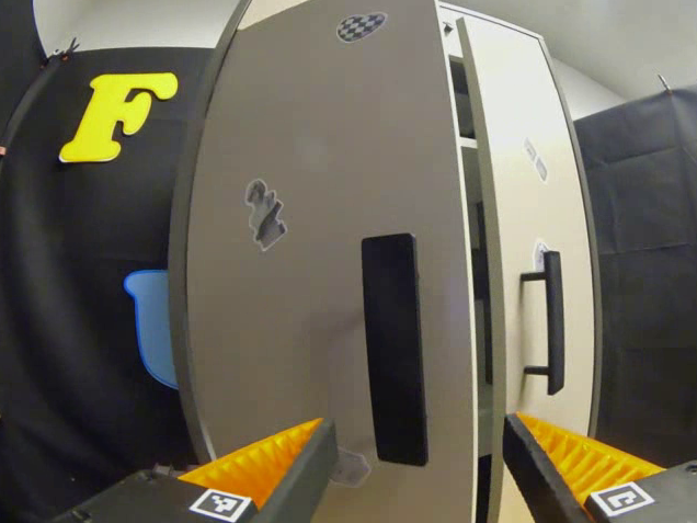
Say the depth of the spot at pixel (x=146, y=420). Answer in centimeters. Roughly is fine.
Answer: roughly 67 centimeters
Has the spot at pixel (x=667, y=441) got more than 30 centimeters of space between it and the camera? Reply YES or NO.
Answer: YES
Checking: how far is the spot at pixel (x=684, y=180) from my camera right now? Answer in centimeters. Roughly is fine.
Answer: roughly 89 centimeters
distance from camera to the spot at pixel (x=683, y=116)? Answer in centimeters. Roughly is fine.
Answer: roughly 82 centimeters
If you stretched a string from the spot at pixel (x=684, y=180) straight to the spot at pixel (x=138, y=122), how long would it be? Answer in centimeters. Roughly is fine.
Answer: roughly 194 centimeters
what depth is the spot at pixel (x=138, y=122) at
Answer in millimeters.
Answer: roughly 781 millimeters
